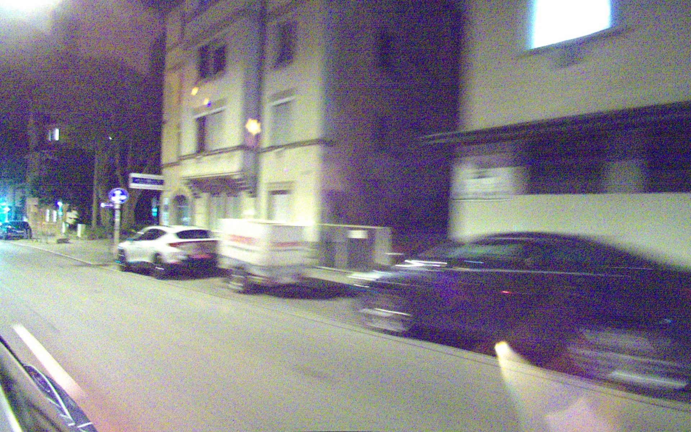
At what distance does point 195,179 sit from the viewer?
605 inches

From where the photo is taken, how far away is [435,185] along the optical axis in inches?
708

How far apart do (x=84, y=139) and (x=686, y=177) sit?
89.0ft

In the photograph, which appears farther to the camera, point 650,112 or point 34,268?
point 34,268

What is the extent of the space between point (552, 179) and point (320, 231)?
6.73m

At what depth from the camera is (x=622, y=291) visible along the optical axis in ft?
10.9

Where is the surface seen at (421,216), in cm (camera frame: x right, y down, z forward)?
(387, 7, 1698)

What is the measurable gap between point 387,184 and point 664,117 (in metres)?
9.18

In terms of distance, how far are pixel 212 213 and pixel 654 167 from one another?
53.3ft

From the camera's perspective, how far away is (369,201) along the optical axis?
1383 centimetres

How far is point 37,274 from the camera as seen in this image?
37.2 ft

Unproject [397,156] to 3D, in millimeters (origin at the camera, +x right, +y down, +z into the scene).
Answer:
(2479, -2442, 15480)

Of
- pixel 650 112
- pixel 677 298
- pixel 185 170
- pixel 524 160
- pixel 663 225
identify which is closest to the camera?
pixel 677 298

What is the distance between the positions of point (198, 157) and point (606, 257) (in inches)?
584

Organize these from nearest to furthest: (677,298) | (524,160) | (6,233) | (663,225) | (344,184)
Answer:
(677,298) → (663,225) → (524,160) → (344,184) → (6,233)

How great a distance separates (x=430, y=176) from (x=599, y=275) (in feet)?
46.5

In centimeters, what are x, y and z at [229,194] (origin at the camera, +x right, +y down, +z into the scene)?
(-468, -82, 1512)

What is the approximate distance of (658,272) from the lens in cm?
333

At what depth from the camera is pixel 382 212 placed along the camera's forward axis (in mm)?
14515

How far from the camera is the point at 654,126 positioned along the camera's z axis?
20.3 ft

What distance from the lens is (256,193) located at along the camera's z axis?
13.9 metres

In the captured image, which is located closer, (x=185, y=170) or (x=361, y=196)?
(x=361, y=196)

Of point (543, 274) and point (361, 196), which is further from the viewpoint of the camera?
point (361, 196)
